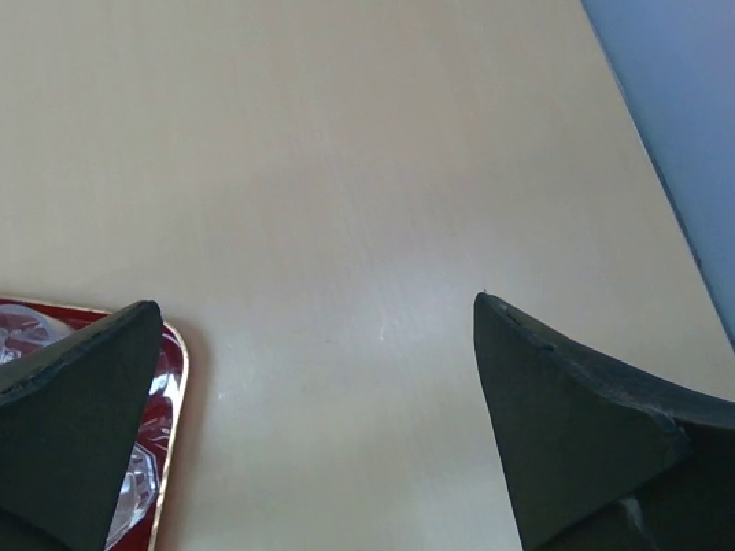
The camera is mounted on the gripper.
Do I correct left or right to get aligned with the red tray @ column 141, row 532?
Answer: left
